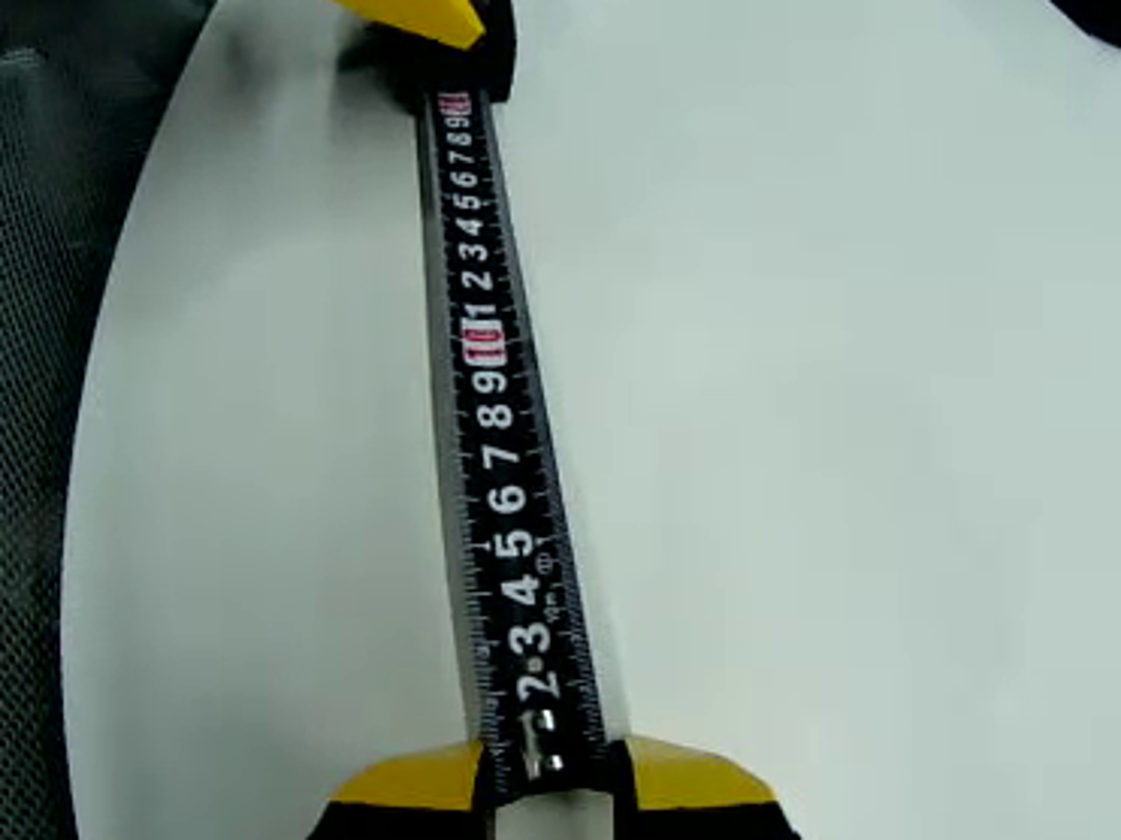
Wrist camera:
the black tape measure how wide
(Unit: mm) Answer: 22
